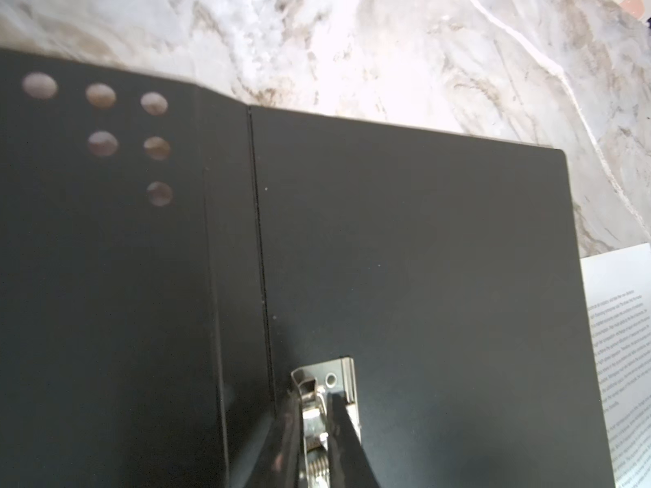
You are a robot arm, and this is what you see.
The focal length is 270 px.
Lateral shift needed to align the end effector with the paper at pixel [633, 353], in centimeters? Format: JSON Positive means right. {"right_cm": 26.8}
Quick check: fingertips to the paper at pixel [633, 353], along the approach axis, how far, in centimeters? Format: JSON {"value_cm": 10.5}
